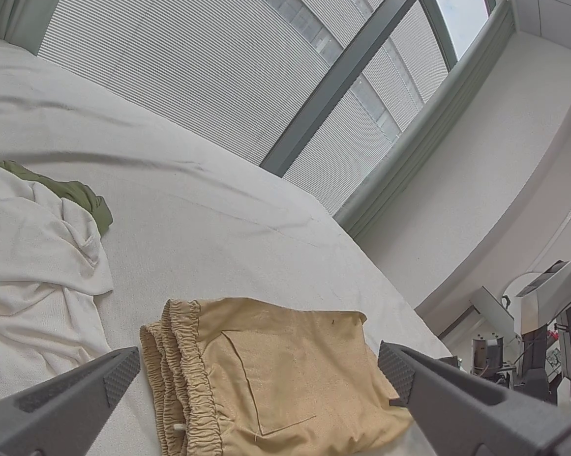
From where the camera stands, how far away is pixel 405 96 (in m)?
1.612

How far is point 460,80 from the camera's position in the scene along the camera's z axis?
1591mm

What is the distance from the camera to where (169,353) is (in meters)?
0.197

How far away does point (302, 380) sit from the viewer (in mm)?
334

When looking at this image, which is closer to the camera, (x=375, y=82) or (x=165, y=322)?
(x=165, y=322)

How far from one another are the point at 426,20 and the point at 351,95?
2.811ft

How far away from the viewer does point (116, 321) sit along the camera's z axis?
0.219 metres

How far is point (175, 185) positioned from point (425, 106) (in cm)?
189.8

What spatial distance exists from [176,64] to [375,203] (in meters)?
1.673

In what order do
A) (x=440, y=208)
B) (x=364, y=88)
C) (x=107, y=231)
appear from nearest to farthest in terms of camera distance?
(x=107, y=231)
(x=364, y=88)
(x=440, y=208)

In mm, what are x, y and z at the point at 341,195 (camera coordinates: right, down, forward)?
(421, -245, 1908)

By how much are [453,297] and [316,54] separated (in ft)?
7.649

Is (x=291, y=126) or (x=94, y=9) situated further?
(x=291, y=126)

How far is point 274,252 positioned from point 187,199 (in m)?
0.239

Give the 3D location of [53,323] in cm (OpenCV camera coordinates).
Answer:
(-17.1, 7.4, 13.6)

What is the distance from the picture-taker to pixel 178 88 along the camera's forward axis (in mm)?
1007

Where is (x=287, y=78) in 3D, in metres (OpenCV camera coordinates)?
(0.029, -0.815, 1.270)

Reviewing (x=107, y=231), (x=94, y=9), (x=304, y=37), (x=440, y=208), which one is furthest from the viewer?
(x=440, y=208)

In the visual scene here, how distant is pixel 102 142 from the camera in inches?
17.56

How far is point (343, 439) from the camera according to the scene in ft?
0.839

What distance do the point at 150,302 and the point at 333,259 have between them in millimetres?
692

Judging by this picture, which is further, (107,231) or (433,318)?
(433,318)

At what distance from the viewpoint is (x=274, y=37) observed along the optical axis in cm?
107.4
